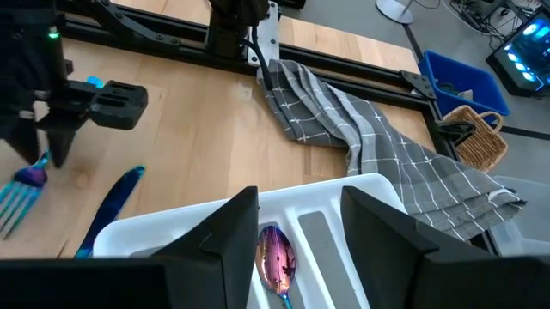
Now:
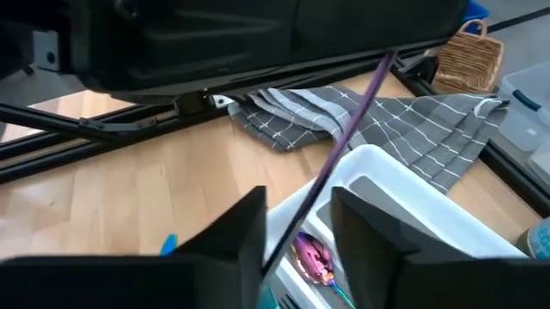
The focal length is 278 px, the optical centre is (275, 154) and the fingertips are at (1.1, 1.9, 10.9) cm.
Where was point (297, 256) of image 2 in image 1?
[264, 254]
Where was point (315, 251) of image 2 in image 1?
[284, 256]
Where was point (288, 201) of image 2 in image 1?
[280, 192]
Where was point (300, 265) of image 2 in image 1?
[263, 265]
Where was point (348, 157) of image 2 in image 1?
[357, 178]
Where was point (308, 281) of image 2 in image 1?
[265, 286]
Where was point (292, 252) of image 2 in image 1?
[261, 248]
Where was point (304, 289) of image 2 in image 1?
[259, 295]
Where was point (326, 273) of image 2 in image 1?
[284, 281]
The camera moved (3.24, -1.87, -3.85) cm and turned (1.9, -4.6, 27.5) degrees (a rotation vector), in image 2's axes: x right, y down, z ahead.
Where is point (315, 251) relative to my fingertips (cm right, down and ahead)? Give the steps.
Same point in image 1: (284, 256)
Lens distortion: small
With the camera's turn undone = (284, 256) rotated by (-1.9, 4.6, -27.5) degrees = (355, 246)
Disparity in x = 355 - 315 = 40 px
Pixels from centre = 355 - 275 = 80 px
Depth = (focal length × move right - pixels from centre × move ahead) / disparity = (278 × 3.24 - 80 × (-3.85)) / 40 = (900.72 - (-308)) / 40 = 1208.72 / 40 = 30.2 cm
Right of the camera = (x - centre x) × depth / focal length = (315 - 275) × 30.2 / 278 = 4.3 cm
Down from the camera = (y - centre y) × depth / focal length = (251 - 154) × 30.2 / 278 = 10.5 cm
Offset = (right, down, depth) - fingertips = (4.3, 10.5, 30.2) - (1.1, 1.9, 10.9) = (3.2, 8.6, 19.3) cm
If I closed now, would that point be between the fingertips? no
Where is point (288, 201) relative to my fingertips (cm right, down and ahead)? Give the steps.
Same point in image 1: (280, 192)
Lens distortion: small
With the camera's turn undone = (280, 192) rotated by (-1.9, 4.6, -27.5) degrees = (321, 189)
Disparity in x = 321 - 288 = 33 px
Pixels from centre = 321 - 275 = 46 px
Depth = (focal length × move right - pixels from centre × move ahead) / disparity = (278 × 3.24 - 46 × (-3.85)) / 33 = (900.72 - (-177.1)) / 33 = 1077.82 / 33 = 32.7 cm
Right of the camera = (x - centre x) × depth / focal length = (288 - 275) × 32.7 / 278 = 1.5 cm
Down from the camera = (y - centre y) × depth / focal length = (201 - 154) × 32.7 / 278 = 5.5 cm
Offset = (right, down, depth) - fingertips = (1.5, 5.5, 32.7) - (1.1, 1.9, 10.9) = (0.4, 3.6, 21.8) cm
If I closed now, would that point be between the fingertips? no
